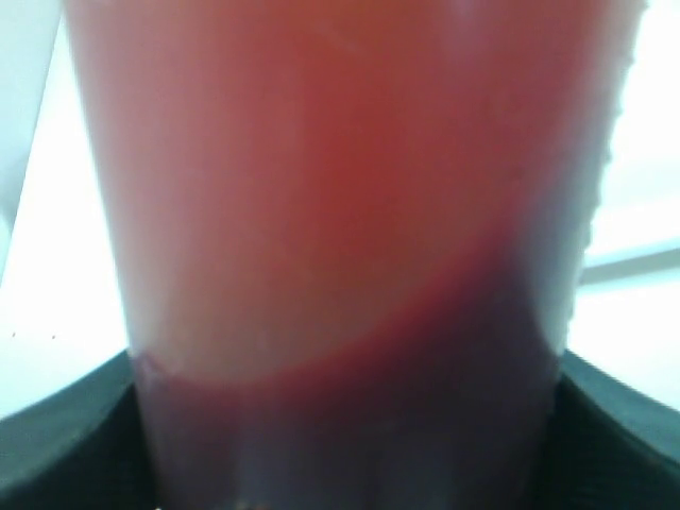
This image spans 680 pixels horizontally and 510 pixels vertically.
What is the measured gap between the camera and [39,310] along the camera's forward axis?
0.37 meters

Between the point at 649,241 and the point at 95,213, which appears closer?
the point at 649,241

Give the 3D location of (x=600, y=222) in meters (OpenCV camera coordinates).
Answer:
(0.100, -0.003, 0.201)

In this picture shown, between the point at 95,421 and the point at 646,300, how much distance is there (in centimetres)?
18.6

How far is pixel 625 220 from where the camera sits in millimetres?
197

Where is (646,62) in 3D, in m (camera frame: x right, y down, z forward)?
(0.122, -0.067, 0.209)

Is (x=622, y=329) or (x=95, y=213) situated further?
(x=95, y=213)

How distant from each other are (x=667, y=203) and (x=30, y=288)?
39.3 cm

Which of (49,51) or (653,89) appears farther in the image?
(49,51)

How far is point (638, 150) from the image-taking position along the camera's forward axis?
0.20 m

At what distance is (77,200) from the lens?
381mm

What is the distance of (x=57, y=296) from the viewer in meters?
0.36

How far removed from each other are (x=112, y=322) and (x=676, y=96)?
0.32 metres

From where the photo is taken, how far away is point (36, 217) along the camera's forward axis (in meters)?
0.40

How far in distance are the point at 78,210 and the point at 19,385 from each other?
0.12 m

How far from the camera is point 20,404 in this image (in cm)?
34.8

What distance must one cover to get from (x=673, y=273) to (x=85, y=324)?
0.32 m

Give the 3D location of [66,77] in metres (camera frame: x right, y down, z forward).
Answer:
(-0.224, -0.128, 0.437)

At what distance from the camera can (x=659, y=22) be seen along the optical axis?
0.21 meters

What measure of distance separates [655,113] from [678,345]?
88mm

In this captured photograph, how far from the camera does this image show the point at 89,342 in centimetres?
33.1
